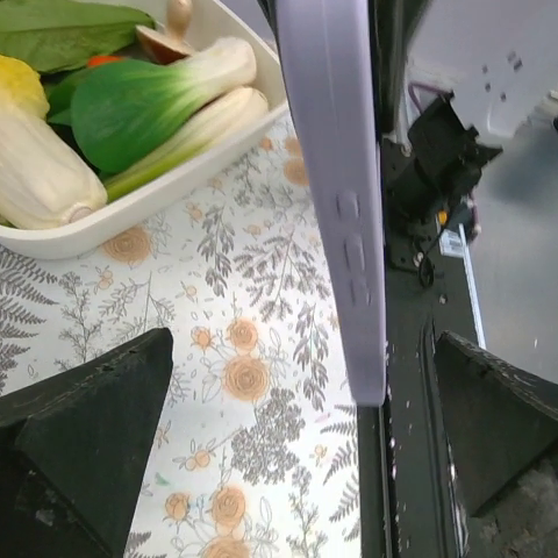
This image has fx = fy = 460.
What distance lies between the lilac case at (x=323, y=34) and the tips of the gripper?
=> 10.4 centimetres
